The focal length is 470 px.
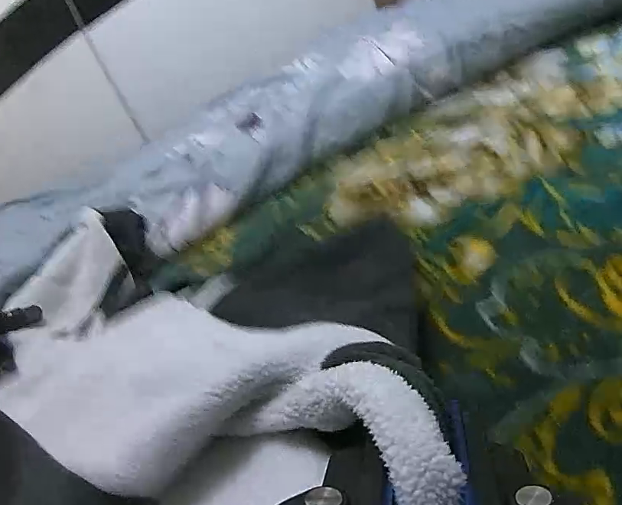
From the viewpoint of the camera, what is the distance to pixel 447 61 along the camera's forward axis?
49.5 centimetres

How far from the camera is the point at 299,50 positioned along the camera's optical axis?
1.692m

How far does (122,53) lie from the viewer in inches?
61.85

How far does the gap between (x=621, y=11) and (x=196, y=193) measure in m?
0.617

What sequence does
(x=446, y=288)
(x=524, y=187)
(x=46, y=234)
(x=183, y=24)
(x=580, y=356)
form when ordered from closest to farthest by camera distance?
(x=580, y=356)
(x=446, y=288)
(x=524, y=187)
(x=46, y=234)
(x=183, y=24)

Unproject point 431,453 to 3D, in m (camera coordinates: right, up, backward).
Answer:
(0.021, -0.037, -0.080)

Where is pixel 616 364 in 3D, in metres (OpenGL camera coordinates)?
(0.122, -0.045, -0.158)

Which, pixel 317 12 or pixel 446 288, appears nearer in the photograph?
pixel 446 288

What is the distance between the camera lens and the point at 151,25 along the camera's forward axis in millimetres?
1554

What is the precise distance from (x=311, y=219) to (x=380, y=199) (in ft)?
0.230

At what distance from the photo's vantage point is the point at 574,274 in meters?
0.208

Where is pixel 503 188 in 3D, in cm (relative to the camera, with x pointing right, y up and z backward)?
(13.0, 4.6, -30.2)

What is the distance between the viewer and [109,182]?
50.53 inches

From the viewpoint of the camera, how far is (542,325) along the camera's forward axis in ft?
0.643

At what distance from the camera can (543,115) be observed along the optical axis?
360mm

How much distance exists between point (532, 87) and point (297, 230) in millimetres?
275

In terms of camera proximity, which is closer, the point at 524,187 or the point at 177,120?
the point at 524,187

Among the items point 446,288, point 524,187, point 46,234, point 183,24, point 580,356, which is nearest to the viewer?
point 580,356

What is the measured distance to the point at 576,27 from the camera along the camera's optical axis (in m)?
0.493

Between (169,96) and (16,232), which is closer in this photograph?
(16,232)

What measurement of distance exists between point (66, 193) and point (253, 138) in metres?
1.219

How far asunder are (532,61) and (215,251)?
0.421 m

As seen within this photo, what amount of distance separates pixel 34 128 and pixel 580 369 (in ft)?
6.422
